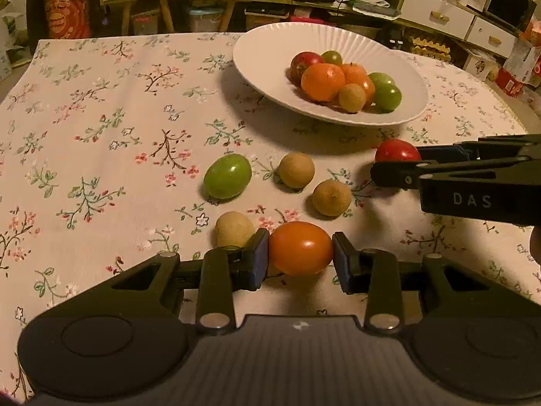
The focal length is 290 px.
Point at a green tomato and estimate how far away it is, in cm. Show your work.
Pixel: (228, 175)
Endpoints: (217, 198), (239, 154)
Span in the image = √((239 − 217)² + (198 − 154)²) = 49 px
Real span ≈ 3.4 cm
Distance = focal length × real span / span in the image = 290 × 3.4 / 49 = 20.1 cm
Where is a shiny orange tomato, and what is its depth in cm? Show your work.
Pixel: (299, 247)
Endpoints: (301, 221), (301, 275)
Span in the image = 275 − 221 = 54 px
Real span ≈ 2.7 cm
Distance = focal length × real span / span in the image = 290 × 2.7 / 54 = 14.5 cm
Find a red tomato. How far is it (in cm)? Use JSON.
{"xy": [303, 60], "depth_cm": 28.4}
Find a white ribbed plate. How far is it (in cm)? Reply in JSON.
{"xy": [265, 51], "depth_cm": 30.2}
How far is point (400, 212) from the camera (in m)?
0.216
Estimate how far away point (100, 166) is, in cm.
18.9
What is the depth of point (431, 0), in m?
1.108
